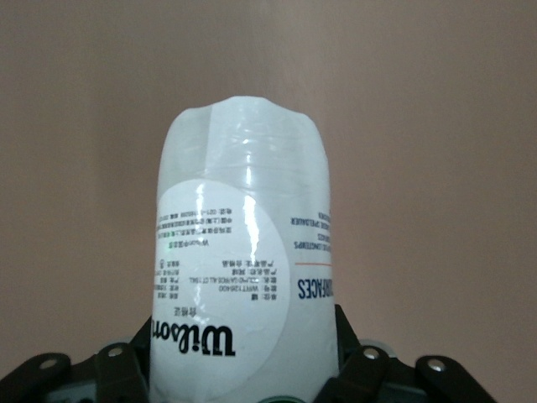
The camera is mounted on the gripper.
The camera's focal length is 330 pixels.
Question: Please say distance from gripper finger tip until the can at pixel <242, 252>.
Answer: 3.0 in

